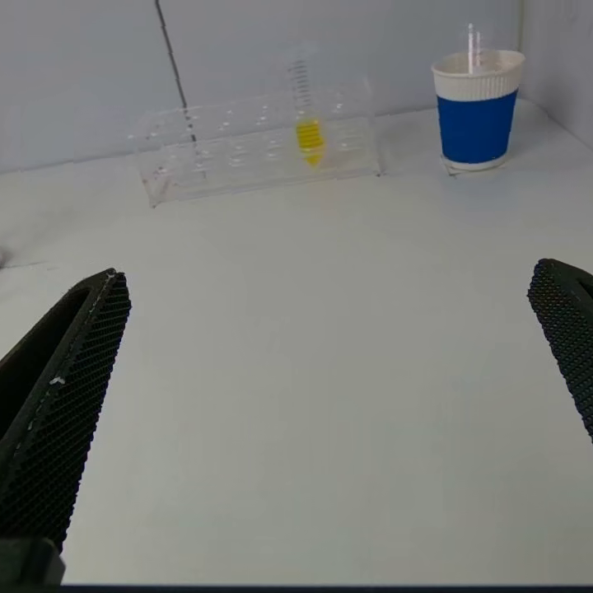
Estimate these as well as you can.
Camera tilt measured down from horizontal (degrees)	36
